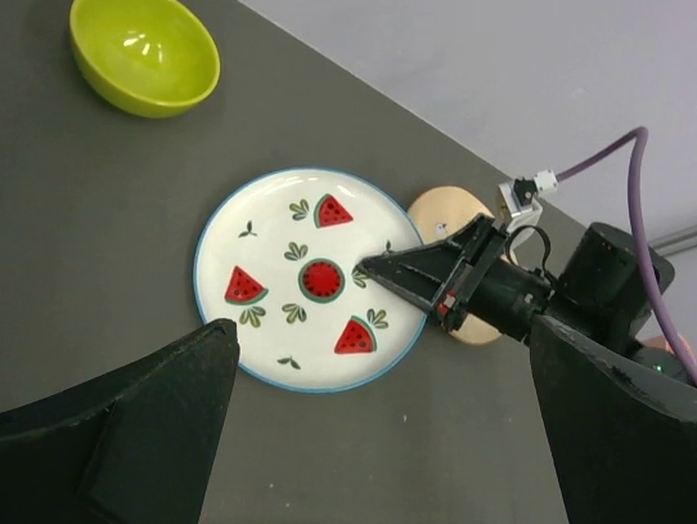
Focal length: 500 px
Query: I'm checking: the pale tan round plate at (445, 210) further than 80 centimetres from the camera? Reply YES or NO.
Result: NO.
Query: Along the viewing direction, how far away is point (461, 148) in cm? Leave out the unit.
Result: 71.7
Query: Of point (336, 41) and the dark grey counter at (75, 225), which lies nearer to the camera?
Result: dark grey counter at (75, 225)
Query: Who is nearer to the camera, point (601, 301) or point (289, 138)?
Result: point (601, 301)
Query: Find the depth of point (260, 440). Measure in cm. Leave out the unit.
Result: 41.1
